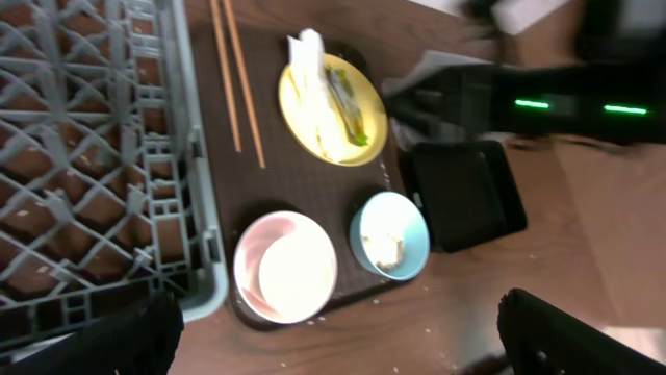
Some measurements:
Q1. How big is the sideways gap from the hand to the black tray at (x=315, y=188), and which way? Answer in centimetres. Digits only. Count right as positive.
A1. -2.7

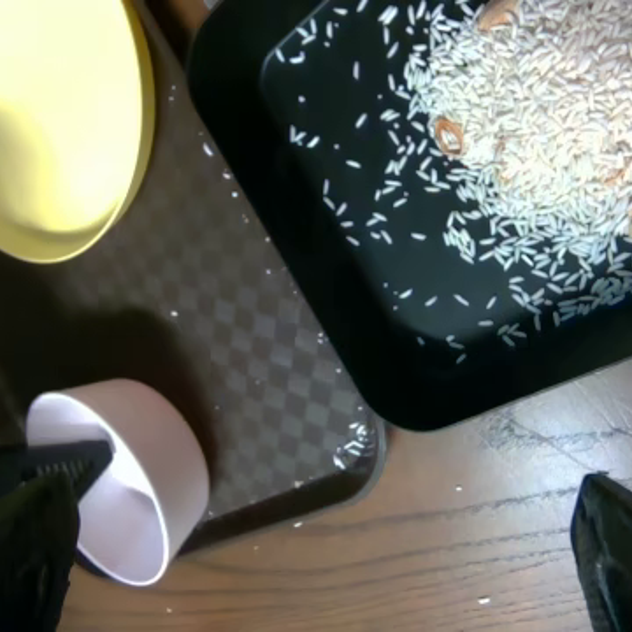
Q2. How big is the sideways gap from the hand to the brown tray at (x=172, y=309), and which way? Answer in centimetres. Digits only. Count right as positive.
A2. -8.2

